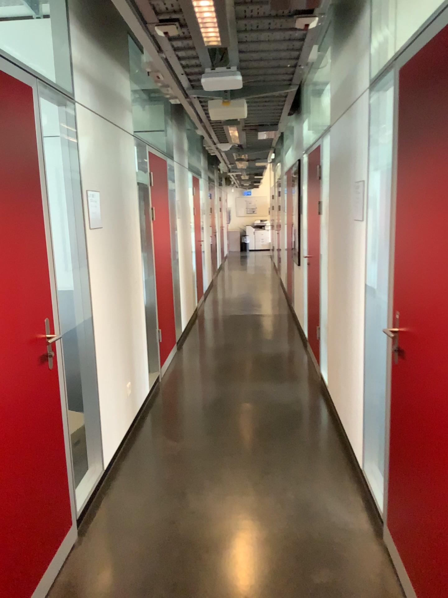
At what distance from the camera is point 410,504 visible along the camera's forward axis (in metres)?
1.86

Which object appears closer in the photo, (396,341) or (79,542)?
(396,341)

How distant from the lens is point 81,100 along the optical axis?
106 inches

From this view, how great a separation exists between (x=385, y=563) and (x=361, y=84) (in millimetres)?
2429

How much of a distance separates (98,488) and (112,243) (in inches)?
59.0

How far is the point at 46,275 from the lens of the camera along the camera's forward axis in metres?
2.10

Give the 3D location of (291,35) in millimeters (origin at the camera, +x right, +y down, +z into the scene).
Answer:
(313, -1173, 2260)

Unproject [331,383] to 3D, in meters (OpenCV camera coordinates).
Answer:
(0.82, 0.69, 3.77)

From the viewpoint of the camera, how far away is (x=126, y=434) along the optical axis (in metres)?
3.54

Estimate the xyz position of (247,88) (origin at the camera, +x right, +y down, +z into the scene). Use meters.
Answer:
(0.15, -1.24, 3.01)

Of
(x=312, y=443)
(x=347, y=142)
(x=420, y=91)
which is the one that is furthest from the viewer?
(x=312, y=443)

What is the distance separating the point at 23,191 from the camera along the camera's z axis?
1.94 meters

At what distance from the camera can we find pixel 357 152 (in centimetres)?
292

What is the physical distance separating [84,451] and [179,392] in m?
1.51

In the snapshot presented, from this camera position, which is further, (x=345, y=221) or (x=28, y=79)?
(x=345, y=221)

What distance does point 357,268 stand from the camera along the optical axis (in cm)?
301

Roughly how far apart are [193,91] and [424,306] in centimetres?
204

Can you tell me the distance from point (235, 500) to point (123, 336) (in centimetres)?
138

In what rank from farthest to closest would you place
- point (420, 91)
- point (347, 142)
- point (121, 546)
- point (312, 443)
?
1. point (312, 443)
2. point (347, 142)
3. point (121, 546)
4. point (420, 91)

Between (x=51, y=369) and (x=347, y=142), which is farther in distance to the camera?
(x=347, y=142)

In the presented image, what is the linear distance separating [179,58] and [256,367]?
313 cm

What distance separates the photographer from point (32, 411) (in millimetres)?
2006

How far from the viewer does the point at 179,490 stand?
280 cm
